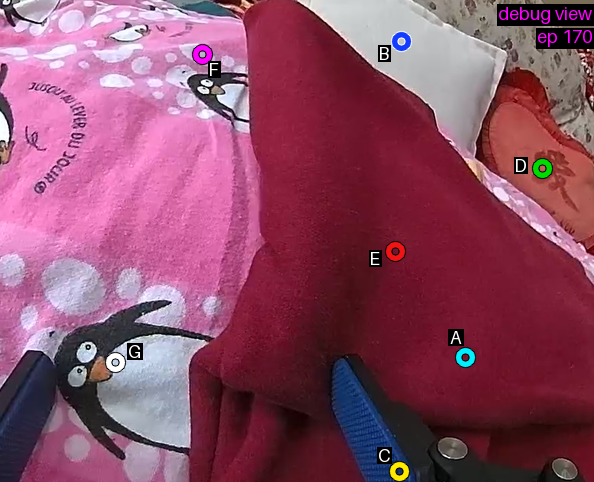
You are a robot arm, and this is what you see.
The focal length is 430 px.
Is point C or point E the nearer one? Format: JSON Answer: {"estimate": "point C"}
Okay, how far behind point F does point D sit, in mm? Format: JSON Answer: {"estimate_mm": 536}
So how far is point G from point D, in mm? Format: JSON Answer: {"estimate_mm": 838}
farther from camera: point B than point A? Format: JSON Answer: {"estimate": true}
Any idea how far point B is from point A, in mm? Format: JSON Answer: {"estimate_mm": 607}
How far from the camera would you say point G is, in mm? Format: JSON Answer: {"estimate_mm": 108}
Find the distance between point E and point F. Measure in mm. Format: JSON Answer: {"estimate_mm": 132}
